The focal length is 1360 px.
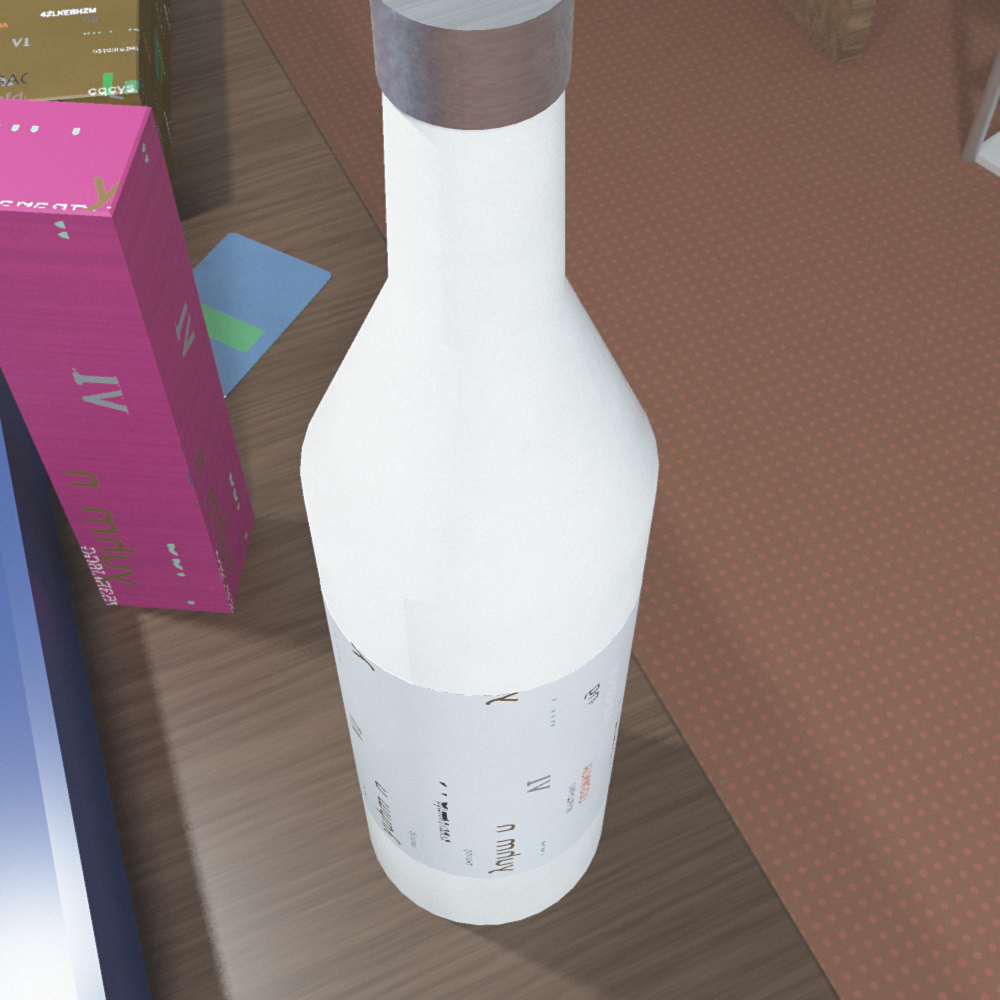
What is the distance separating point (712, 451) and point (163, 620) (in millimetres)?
1052

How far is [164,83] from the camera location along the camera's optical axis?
631 mm

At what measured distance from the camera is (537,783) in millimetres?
339

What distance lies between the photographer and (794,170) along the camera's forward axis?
1.735 metres

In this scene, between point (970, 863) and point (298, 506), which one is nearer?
point (298, 506)

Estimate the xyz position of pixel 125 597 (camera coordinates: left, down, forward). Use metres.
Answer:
(0.132, 0.034, 0.478)

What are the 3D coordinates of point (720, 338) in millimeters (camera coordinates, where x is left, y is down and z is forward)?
(-254, -186, 1565)

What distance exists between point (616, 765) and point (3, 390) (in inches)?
9.60

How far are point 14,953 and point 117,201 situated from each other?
0.229 meters

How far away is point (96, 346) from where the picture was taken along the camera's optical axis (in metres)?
0.370

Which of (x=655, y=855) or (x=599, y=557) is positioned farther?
(x=655, y=855)

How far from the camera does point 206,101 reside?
0.649 m

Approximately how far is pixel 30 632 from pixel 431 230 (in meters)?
0.227

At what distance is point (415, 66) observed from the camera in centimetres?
19.4

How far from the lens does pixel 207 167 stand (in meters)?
0.621

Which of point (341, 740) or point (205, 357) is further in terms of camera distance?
point (341, 740)

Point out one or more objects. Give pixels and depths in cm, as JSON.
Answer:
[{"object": "box", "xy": [117, 355], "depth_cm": 37.2}]

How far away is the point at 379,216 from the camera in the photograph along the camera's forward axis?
5.522ft
